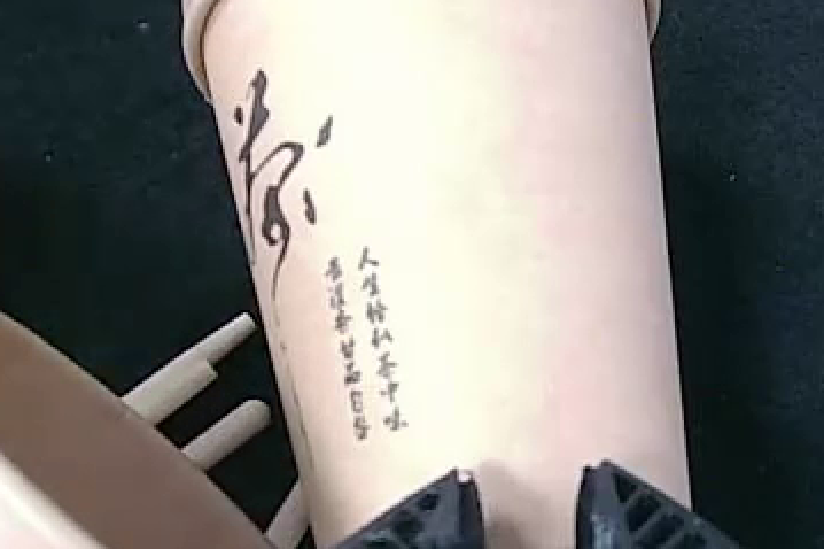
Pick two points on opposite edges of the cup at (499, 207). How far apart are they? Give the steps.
True size ≈ 5.6 cm
Opposite edges: (242, 223), (661, 198)
Size in pixels = √((661 − 242)² + (223 − 198)²) = 420 px
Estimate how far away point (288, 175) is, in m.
0.129
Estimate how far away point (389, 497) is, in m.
0.126
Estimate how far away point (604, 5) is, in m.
0.136
